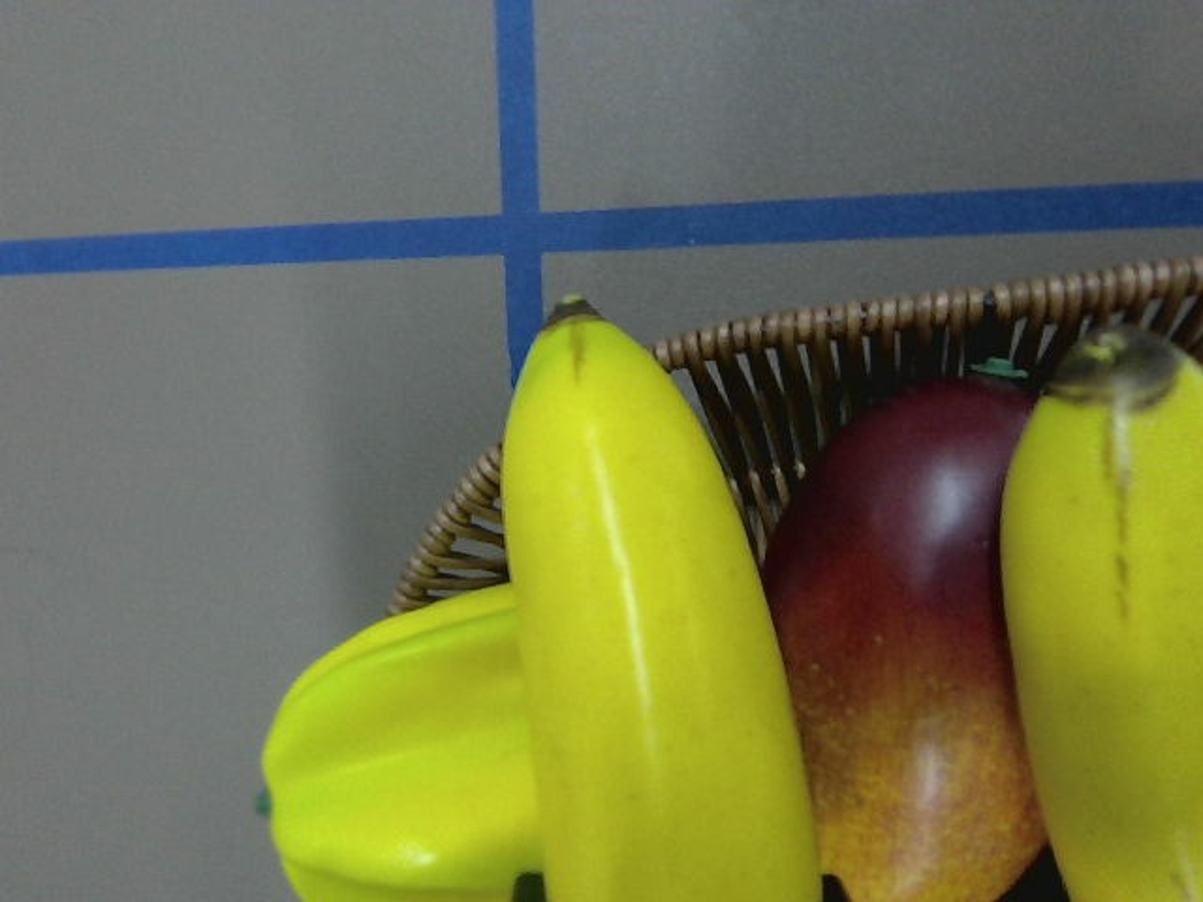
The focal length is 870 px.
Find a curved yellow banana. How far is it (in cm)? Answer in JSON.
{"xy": [670, 780], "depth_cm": 10.1}
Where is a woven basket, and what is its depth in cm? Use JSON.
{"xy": [775, 380], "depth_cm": 18.7}
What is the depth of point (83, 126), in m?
0.246
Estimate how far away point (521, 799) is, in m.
0.136
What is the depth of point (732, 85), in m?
0.208
